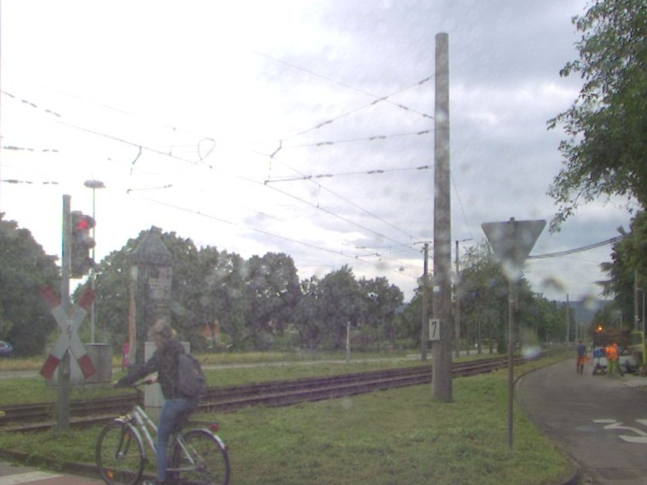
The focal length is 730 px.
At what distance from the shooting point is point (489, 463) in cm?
790

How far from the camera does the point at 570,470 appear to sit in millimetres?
8473

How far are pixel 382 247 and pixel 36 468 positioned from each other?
2506cm

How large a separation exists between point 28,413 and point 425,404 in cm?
866

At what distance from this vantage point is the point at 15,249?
192 feet

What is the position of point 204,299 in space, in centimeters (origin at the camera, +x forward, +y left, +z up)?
(7368, 1212, -560)

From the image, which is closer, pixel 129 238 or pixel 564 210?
pixel 564 210

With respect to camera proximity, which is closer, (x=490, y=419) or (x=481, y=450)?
(x=481, y=450)

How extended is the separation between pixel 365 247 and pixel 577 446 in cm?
2197

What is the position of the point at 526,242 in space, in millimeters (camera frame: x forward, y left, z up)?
(9353, -2601, -9)

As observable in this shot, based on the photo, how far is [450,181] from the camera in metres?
18.3

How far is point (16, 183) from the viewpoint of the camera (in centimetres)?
1926

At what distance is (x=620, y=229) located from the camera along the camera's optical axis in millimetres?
60264

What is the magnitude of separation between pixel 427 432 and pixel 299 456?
329cm

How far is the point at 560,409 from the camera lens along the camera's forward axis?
17.8 m

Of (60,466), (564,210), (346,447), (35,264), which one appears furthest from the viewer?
(35,264)

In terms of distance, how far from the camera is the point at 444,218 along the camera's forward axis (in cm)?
1815

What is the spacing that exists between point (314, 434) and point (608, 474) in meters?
4.16

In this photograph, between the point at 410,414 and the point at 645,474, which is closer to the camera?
the point at 645,474

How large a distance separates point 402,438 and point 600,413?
354 inches

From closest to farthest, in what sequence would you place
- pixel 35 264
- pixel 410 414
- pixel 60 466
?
pixel 60 466
pixel 410 414
pixel 35 264

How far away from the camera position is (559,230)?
26.4 m

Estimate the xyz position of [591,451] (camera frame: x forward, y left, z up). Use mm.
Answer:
(10752, -4083, -3053)
